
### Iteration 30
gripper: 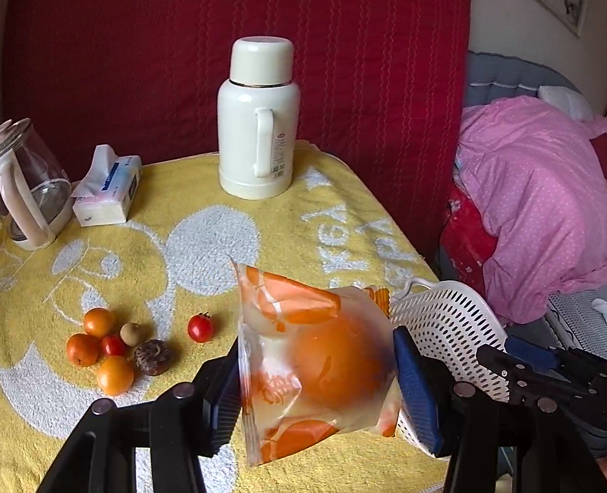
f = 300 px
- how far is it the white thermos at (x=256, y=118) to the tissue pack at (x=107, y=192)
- 254 mm
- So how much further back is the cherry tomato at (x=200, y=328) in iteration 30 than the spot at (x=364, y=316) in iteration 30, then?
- 183 mm

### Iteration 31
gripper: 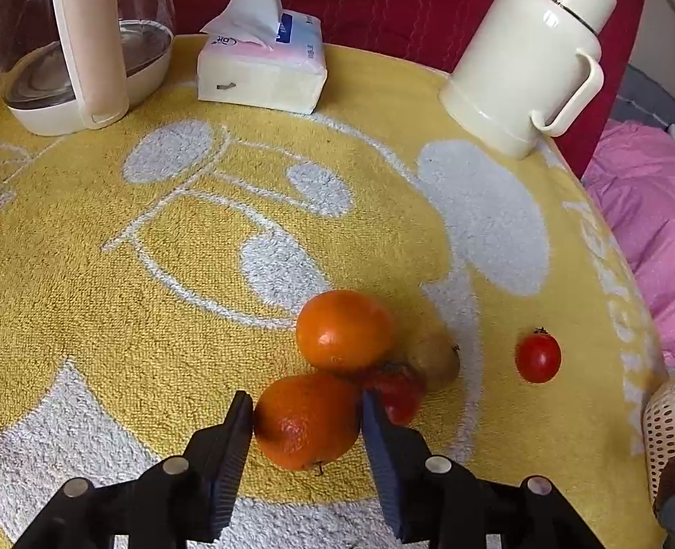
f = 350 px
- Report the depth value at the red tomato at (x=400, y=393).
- 136 mm
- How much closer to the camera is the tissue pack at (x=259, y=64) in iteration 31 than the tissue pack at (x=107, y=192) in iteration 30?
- 168 mm
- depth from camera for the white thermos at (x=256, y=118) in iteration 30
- 369 mm

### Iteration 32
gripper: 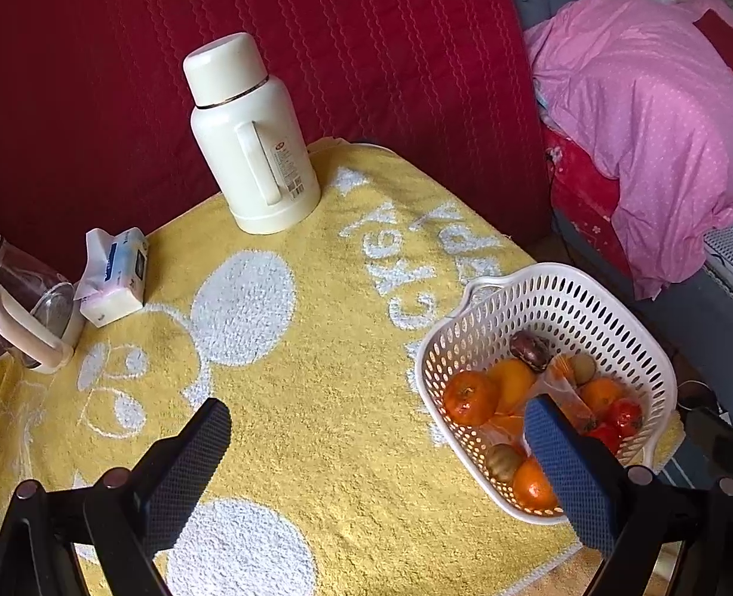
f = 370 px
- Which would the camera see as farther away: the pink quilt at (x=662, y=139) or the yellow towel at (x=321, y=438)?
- the pink quilt
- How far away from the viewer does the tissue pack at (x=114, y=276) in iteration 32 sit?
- 405 mm
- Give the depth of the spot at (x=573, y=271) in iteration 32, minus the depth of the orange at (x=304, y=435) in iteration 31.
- 155 mm
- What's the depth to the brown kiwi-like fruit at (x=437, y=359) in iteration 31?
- 151 mm
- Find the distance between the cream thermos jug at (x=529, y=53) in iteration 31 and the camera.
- 238 mm
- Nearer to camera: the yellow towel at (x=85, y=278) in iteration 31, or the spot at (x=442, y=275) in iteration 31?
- the yellow towel at (x=85, y=278) in iteration 31
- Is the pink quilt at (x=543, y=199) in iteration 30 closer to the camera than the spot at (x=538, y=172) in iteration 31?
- no
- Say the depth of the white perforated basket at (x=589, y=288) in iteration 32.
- 254 mm
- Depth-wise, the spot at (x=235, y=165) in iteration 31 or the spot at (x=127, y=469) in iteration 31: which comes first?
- the spot at (x=127, y=469) in iteration 31
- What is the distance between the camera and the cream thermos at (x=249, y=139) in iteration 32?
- 334 mm
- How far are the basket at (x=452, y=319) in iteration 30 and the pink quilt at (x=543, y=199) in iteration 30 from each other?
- 871 mm
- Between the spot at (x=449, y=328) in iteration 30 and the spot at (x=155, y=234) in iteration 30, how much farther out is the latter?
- 77 mm
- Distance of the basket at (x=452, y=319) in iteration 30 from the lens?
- 313 mm
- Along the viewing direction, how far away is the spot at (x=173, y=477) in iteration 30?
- 43 mm
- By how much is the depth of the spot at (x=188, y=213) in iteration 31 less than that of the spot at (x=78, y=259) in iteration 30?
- 175 mm
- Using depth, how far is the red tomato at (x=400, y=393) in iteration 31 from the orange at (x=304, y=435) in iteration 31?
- 49 mm
